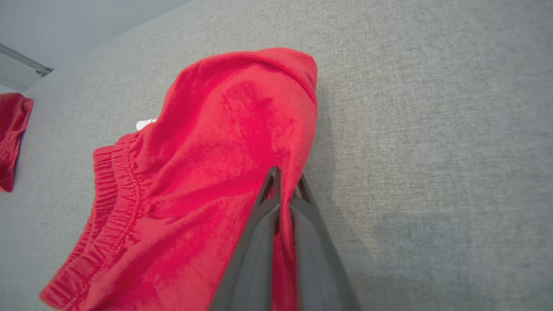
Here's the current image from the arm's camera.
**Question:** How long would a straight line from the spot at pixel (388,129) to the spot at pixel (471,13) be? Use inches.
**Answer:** I get 3.7 in.

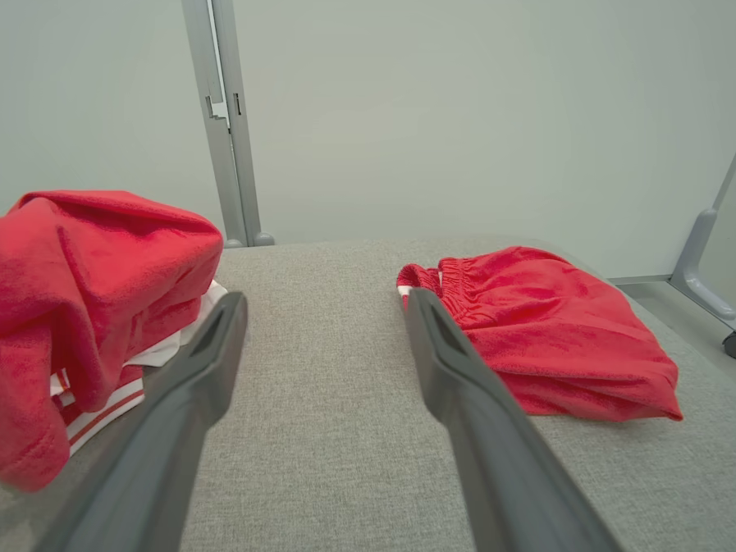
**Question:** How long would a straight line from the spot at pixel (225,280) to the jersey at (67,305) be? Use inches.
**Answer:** I get 8.8 in.

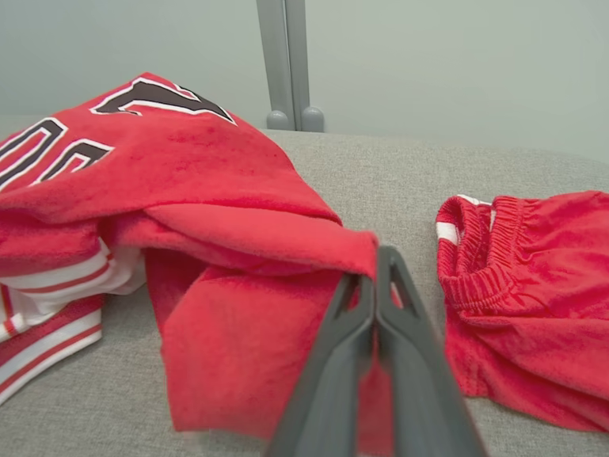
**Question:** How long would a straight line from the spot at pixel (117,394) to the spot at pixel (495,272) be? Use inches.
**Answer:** I get 7.6 in.

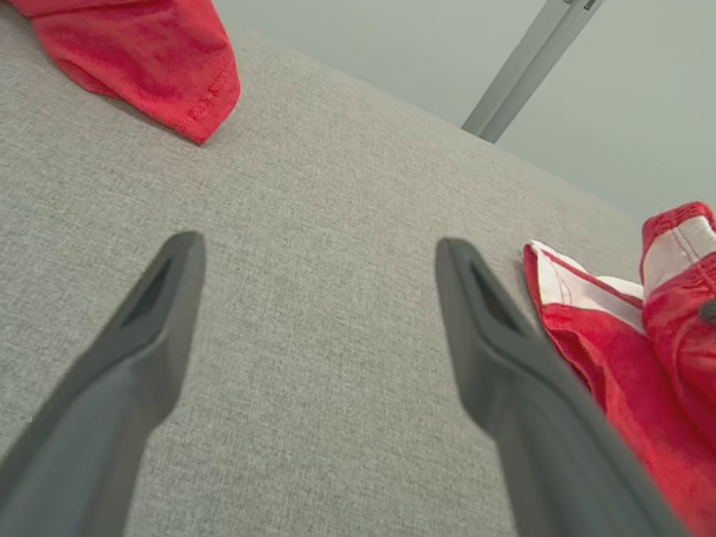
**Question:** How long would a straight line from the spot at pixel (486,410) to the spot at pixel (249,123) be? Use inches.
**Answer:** I get 11.1 in.

